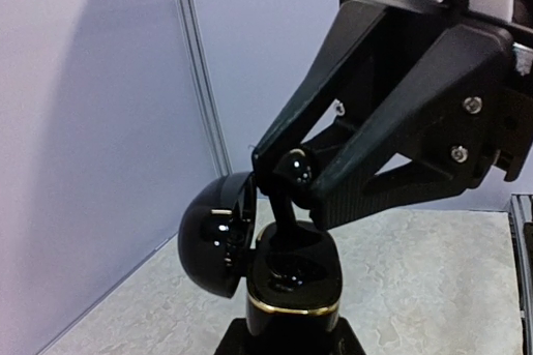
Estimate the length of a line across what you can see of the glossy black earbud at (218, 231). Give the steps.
True size ~ 1.8 cm
Edges: (181, 223), (251, 238)
Size in pixels = sqrt((251 - 181)**2 + (238 - 223)**2) = 72 px
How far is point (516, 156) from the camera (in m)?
0.121
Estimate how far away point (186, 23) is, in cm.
81.9
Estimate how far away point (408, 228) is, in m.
0.650
